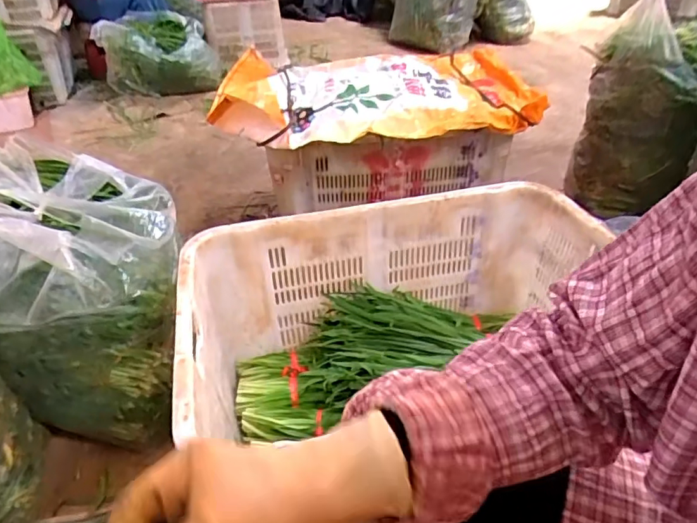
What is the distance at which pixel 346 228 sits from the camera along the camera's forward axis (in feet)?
2.92

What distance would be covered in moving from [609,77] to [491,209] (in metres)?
0.67

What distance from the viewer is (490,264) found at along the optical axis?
1.01 m

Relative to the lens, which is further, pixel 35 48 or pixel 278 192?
pixel 35 48

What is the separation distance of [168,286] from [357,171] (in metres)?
0.58

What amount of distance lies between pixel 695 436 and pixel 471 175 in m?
1.06

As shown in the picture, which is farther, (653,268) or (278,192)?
(278,192)

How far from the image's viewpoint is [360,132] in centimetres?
113.8

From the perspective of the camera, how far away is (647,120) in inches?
50.44

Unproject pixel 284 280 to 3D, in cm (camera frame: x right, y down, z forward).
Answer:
(-11.8, 3.6, 93.6)

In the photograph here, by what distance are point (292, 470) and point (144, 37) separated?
2357 mm

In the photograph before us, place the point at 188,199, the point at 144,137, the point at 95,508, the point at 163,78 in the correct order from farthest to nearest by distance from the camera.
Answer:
the point at 163,78, the point at 144,137, the point at 188,199, the point at 95,508

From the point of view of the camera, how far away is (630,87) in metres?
1.22

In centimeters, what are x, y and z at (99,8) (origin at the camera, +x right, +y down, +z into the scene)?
(-116.7, -118.3, 236.6)

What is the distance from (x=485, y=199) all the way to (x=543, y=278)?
8.01 inches

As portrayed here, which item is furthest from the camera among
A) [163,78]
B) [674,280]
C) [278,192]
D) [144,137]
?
[163,78]

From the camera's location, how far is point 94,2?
7.634ft

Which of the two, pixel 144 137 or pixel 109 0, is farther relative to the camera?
pixel 109 0

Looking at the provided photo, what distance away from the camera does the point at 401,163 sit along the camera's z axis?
1.21 metres

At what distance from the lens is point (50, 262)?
0.73m

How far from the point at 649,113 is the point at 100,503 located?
1.46 metres

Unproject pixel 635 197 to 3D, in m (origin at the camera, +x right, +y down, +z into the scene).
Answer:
(0.768, -0.172, 1.354)

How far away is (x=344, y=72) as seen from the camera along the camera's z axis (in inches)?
55.58
